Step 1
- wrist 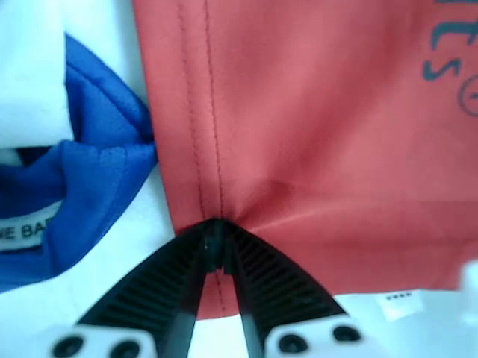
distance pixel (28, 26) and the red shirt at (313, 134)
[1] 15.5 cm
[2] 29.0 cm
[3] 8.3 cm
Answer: 3
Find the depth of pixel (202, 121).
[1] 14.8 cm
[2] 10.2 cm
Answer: 2
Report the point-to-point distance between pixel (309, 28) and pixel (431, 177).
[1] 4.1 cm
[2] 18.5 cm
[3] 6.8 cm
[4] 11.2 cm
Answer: 3
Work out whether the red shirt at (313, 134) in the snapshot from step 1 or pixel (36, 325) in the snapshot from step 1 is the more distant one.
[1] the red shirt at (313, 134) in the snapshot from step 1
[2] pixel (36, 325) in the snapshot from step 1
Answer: 2
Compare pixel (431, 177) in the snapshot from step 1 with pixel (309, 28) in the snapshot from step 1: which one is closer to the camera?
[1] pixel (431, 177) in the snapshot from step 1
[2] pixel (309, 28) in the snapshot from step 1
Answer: 2
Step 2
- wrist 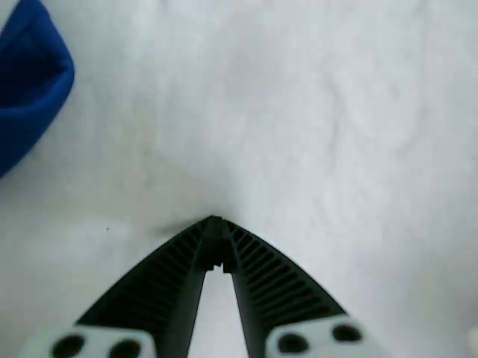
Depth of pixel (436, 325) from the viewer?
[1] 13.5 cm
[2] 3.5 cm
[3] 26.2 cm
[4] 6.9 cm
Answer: 1
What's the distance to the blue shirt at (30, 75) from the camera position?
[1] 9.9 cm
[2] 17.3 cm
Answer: 1
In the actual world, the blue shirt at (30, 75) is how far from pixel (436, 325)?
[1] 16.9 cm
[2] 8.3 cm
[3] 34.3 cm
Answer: 1
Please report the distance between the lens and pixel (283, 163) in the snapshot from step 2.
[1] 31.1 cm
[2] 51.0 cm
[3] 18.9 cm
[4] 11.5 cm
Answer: 4
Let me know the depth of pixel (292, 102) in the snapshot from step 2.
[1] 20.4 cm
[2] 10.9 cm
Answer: 2
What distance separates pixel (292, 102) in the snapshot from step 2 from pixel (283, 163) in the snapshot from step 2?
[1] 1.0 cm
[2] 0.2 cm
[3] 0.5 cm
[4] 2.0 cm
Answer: 4
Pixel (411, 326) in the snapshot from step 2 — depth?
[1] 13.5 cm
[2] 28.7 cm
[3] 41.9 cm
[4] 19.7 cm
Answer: 1
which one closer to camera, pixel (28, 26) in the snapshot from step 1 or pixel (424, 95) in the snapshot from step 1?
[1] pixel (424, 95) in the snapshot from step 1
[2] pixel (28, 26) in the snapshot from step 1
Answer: 2
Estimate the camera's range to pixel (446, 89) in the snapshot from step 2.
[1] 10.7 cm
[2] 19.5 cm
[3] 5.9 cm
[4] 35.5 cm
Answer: 1
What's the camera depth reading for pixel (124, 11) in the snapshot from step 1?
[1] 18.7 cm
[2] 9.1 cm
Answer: 2
